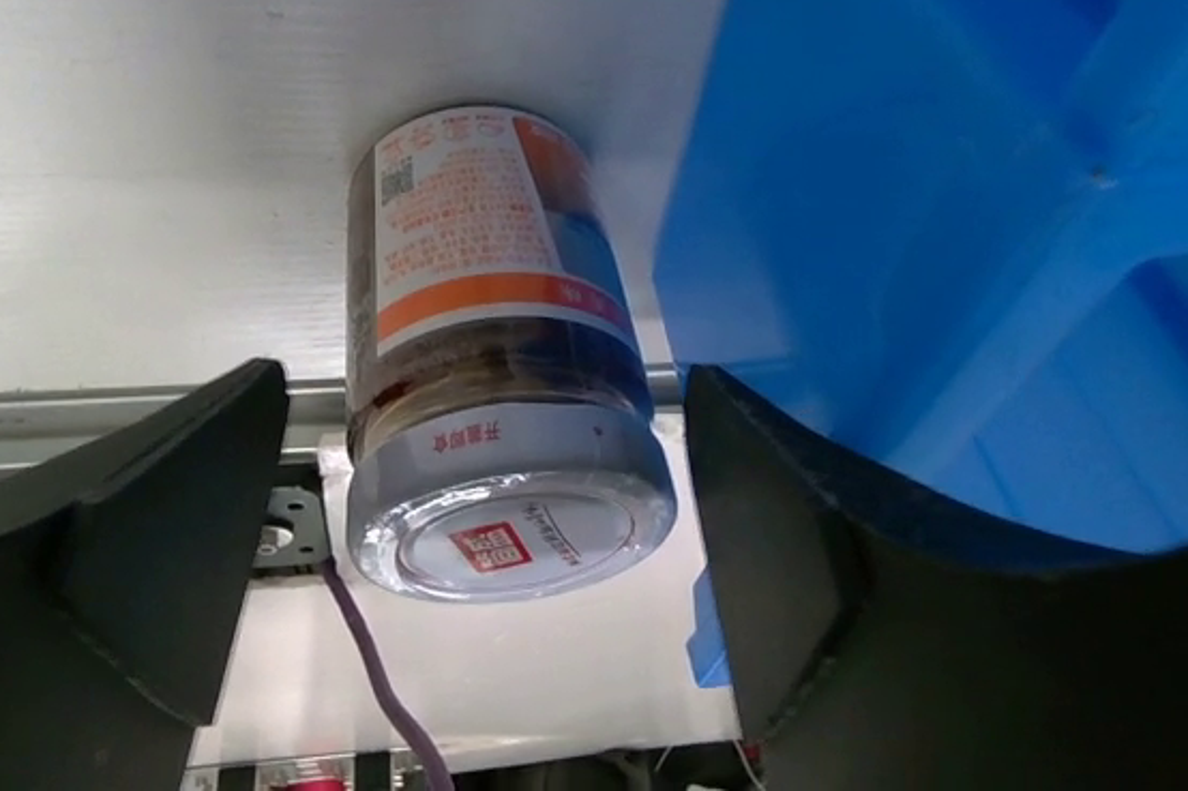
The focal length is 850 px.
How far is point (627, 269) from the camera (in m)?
0.247
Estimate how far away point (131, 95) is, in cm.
18.1
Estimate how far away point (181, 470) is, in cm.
10.5
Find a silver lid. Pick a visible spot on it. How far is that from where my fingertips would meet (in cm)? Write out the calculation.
Where the fingertips would meet: at (481, 379), depth ≈ 14.9 cm
Silver lid: at (515, 500), depth ≈ 13.5 cm
Forward = object depth - fingertip depth = 13.5 - 14.9 = -1.4 cm
Right of the fingertips ≈ 0.6 cm
Down from the fingertips ≈ 1.8 cm
Distance = √(forward² + right² + down²) = √((-1.4)² + 0.6² + 1.8²) = 2.4 cm
